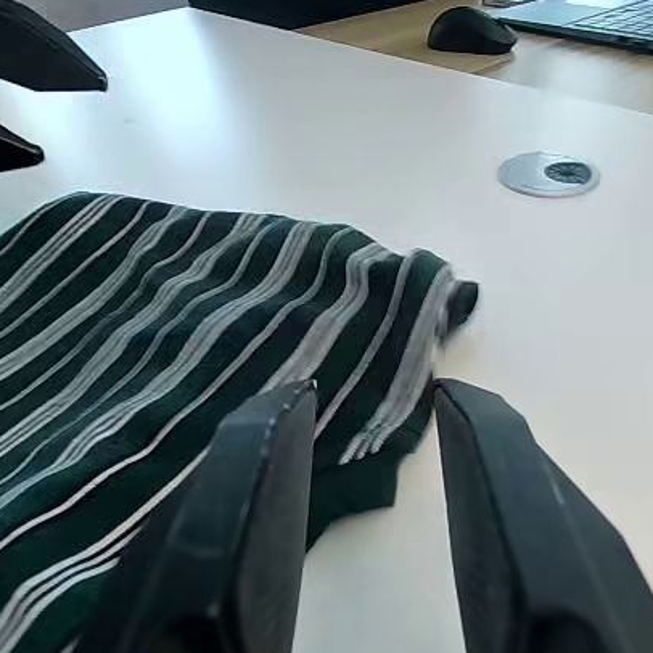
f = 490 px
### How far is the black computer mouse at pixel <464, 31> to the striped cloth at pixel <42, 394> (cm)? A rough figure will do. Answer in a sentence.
The black computer mouse at pixel <464, 31> and the striped cloth at pixel <42, 394> sit about 53 cm from each other.

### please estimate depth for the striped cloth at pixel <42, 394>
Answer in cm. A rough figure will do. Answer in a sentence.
The depth of the striped cloth at pixel <42, 394> is 19 cm.

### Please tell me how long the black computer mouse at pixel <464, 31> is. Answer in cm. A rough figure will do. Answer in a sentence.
A ruler laid along the black computer mouse at pixel <464, 31> would read about 9 cm.

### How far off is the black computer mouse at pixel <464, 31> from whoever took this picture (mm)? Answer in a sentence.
The black computer mouse at pixel <464, 31> has a depth from the camera of 500 mm.

